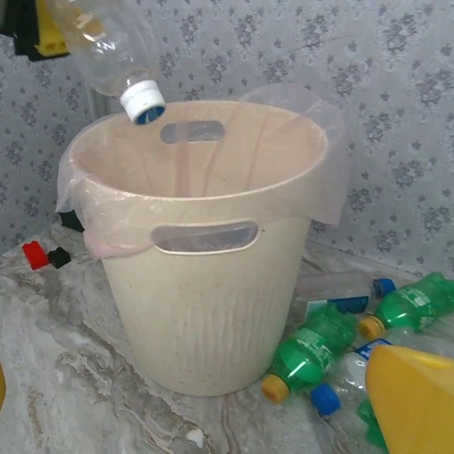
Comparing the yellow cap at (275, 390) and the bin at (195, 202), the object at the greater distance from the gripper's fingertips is the yellow cap.
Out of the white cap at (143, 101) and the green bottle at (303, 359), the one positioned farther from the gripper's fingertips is the green bottle.
